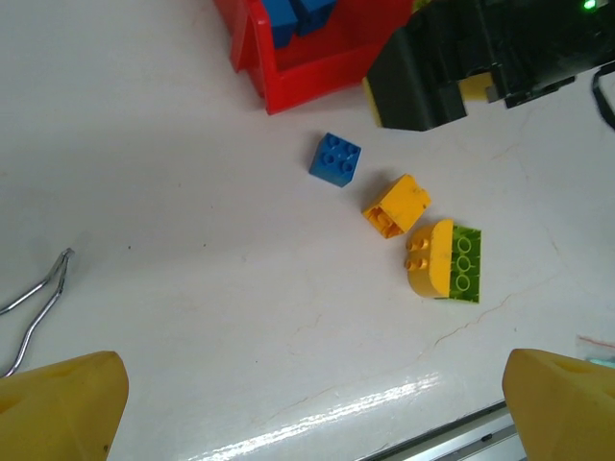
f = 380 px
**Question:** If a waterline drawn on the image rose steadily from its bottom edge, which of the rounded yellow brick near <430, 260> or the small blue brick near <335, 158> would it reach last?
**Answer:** the small blue brick

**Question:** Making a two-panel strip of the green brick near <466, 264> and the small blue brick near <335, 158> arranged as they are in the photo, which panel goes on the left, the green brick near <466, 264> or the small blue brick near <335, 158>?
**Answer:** the small blue brick

